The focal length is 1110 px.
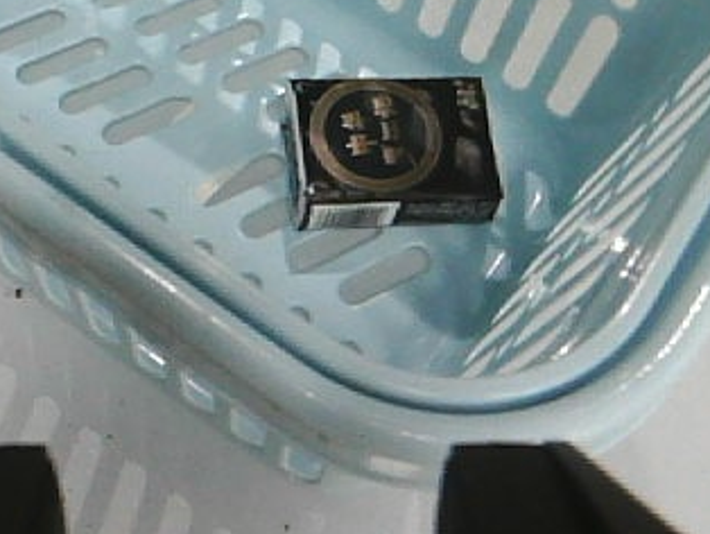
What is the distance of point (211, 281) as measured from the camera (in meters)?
0.21

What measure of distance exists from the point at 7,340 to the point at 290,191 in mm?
117

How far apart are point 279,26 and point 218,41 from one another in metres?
0.03

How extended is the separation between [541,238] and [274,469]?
13.0 centimetres

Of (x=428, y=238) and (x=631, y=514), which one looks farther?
(x=428, y=238)

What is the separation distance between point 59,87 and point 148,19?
1.88 inches

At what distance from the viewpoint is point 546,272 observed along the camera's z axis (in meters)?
0.35

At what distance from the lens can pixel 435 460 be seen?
205mm

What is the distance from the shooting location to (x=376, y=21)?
44.2 centimetres

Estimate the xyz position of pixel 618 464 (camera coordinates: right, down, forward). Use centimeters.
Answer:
(9.1, 6.9, 40.7)

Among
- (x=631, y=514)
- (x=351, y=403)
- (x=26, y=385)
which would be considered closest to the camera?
(x=631, y=514)

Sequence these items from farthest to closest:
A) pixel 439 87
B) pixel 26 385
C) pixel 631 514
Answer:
1. pixel 439 87
2. pixel 26 385
3. pixel 631 514

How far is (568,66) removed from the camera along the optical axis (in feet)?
1.33

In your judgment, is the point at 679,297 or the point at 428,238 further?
the point at 428,238

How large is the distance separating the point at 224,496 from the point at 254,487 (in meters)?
0.01

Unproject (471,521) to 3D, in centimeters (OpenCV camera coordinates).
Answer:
(1.0, 2.3, 10.2)

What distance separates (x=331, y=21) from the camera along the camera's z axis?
0.45 m

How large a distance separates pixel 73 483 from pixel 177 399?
0.04 m

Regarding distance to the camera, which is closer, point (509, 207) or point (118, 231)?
point (118, 231)

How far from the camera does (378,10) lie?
17.22 inches

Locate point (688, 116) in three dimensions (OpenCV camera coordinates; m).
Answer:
(0.084, -0.039, 0.297)

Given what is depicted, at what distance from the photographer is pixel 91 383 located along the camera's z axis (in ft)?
1.27

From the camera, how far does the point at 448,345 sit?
1.329 ft
